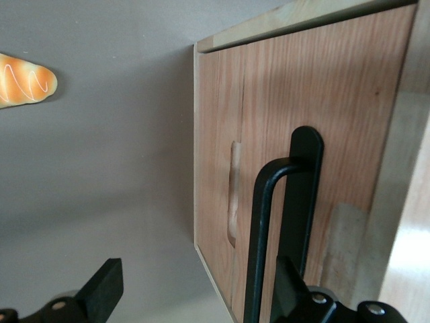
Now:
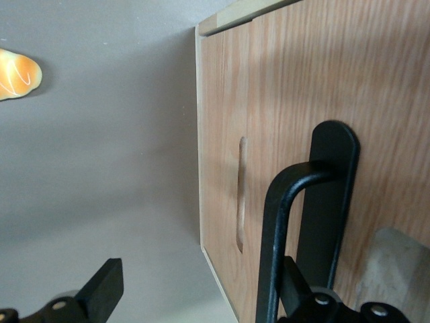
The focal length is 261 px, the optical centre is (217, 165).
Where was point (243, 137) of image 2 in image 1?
[234, 142]
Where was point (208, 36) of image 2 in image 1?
[205, 54]
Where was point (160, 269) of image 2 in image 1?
[155, 266]
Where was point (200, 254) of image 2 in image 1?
[193, 252]
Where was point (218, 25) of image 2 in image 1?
[214, 45]
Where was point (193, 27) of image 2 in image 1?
[192, 45]
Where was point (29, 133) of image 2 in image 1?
[42, 135]
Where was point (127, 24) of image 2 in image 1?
[134, 41]
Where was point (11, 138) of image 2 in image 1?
[25, 139]
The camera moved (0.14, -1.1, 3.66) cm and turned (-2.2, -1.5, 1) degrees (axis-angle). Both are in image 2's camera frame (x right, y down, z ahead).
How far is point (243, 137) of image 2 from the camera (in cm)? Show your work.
Same point in image 1: (234, 142)
Lens distortion: small
With the camera's turn undone = (234, 142) rotated by (2.2, 1.5, -1) degrees = (240, 131)
Disparity in y = 131 - 137 = -6 px, too small to triangulate
Estimated depth ≈ 23.4 cm
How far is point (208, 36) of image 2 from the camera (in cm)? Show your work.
Same point in image 1: (205, 54)
Lens distortion: small
With the camera's turn undone = (205, 54) rotated by (2.2, 1.5, -1) degrees = (210, 42)
Disparity in y = 42 - 36 = 6 px, too small to triangulate
Estimated depth ≈ 30.4 cm
